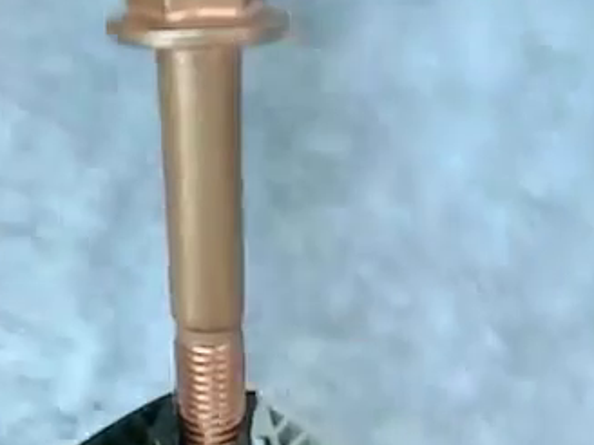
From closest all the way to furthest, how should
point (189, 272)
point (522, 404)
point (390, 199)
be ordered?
point (189, 272) → point (390, 199) → point (522, 404)

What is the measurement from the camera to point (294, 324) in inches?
5.40

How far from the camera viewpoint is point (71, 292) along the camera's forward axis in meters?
0.128

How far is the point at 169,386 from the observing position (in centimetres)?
13.8

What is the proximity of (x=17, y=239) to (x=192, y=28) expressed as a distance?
5.1 centimetres

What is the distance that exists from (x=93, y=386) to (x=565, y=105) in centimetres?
8.8

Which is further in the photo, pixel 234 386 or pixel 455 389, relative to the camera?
pixel 455 389

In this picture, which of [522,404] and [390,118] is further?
[522,404]

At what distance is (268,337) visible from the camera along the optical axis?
13.7 cm

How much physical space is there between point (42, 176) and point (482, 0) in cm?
6.8

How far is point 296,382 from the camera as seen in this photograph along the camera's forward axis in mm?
142

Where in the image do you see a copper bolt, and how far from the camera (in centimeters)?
(200, 205), 10.2 centimeters

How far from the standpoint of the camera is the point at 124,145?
120mm

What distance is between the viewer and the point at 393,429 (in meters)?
0.150

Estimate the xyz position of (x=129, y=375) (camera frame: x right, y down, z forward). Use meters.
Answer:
(-0.028, 0.026, 0.136)

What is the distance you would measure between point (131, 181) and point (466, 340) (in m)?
0.065

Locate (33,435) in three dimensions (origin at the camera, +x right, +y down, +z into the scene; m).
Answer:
(-0.046, 0.037, 0.137)

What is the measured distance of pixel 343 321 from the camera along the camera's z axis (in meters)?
0.139
